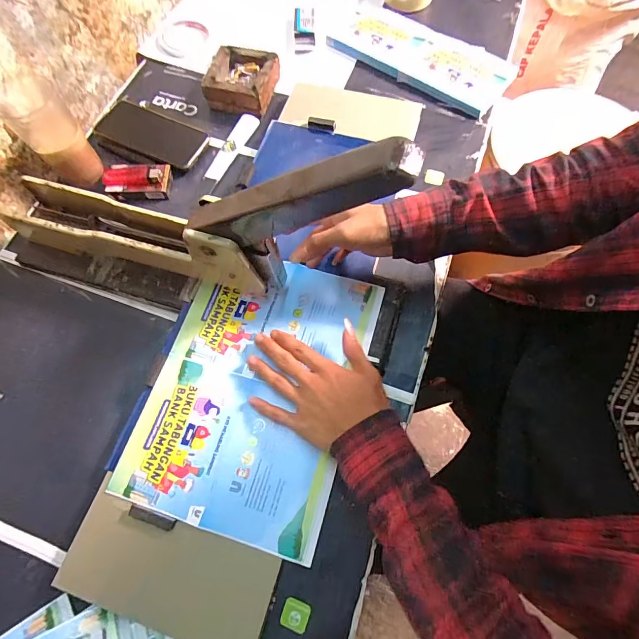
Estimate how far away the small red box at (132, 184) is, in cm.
52.9
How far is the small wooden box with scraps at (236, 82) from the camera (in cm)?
58.3
